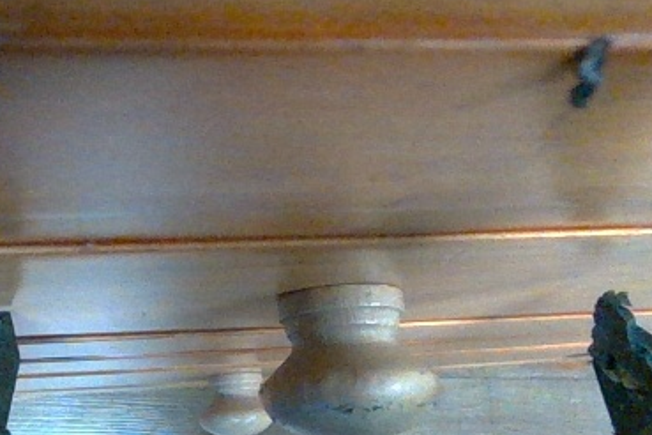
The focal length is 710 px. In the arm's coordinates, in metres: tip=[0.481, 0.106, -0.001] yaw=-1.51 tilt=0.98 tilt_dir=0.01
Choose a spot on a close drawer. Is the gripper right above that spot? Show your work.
Close drawer: pixel (202, 147)
Going straight down, the gripper lands at: (291, 330)
Offset right in the image: about -0.015 m
Offset up in the image: about 0.004 m
Image right, in the arm's axes = (cos(yaw), sin(yaw)) = (cos(-1.51), sin(-1.51)) = (0.061, -0.998)
Image up, in the arm's axes = (-sin(yaw), cos(yaw)) = (0.998, 0.061)
Move = offset right * image right + offset up * image up = -0.015 * (0.061, -0.998) + 0.004 * (0.998, 0.061) = (0.003, 0.015) m
Target = tip + move = (0.481, 0.106) + (0.003, 0.015) = (0.484, 0.121) m
Length of the move = sqrt(0.003^2 + 0.015^2) = 0.015 m
Lined up (within 0.02 m)? 0.015 < 0.02, so yes
